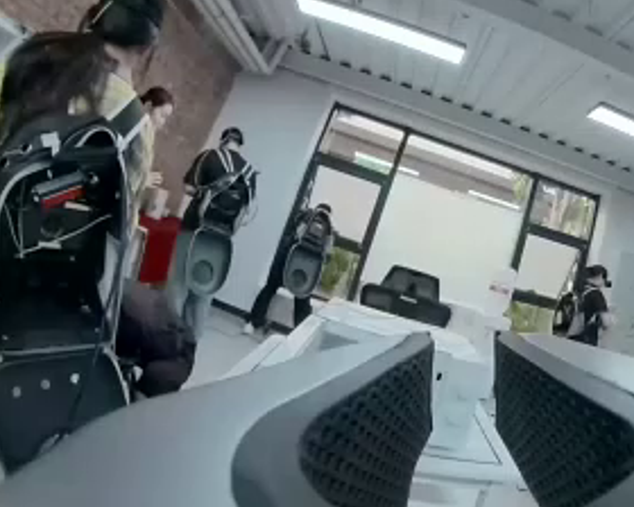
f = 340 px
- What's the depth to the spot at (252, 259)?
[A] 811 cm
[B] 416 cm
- B
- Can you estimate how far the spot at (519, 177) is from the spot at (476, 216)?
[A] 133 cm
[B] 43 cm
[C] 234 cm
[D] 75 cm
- D
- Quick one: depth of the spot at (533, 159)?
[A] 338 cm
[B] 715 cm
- A
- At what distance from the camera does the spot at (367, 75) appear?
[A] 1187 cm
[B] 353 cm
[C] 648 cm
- B
